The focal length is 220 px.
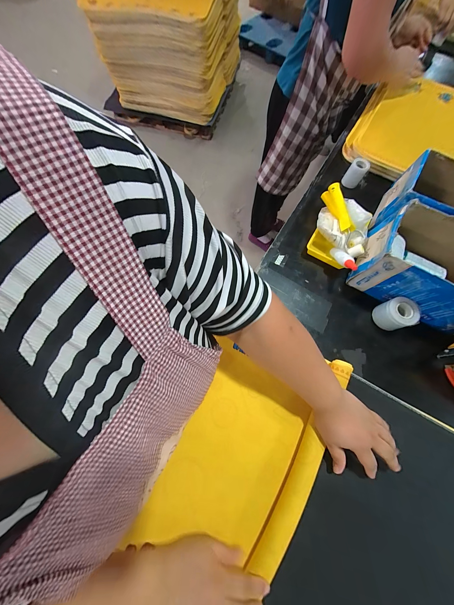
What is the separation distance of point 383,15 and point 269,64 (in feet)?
6.97

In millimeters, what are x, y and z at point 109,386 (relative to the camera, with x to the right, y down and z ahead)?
(-90, 65, 169)

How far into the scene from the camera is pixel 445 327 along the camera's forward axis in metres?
0.52

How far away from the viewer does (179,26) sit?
4.096ft

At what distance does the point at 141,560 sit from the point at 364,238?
72.8cm

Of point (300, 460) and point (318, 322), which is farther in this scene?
point (318, 322)

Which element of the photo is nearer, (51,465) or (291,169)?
(51,465)

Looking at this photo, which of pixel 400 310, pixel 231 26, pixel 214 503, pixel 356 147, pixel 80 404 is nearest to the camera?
pixel 80 404

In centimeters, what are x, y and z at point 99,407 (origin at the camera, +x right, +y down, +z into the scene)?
(-9.7, 8.0, 16.8)

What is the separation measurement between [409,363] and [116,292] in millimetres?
663

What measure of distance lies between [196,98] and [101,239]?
2067mm

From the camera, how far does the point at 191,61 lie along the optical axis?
4.525 feet

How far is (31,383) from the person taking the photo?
13.3 centimetres

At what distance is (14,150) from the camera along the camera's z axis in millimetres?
112

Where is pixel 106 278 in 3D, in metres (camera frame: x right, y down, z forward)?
(-0.079, -0.016, 0.144)

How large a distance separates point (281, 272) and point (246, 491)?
1.538ft

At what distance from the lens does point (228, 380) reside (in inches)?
17.32

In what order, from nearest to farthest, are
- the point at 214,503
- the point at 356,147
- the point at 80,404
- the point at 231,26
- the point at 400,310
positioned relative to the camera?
the point at 80,404 < the point at 214,503 < the point at 400,310 < the point at 356,147 < the point at 231,26

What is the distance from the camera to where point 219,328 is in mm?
286

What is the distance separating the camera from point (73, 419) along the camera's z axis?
6.18 inches

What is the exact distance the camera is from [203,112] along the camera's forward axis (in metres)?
1.70

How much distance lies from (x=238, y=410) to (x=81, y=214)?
40.8 centimetres

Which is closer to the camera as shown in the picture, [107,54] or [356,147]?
[356,147]
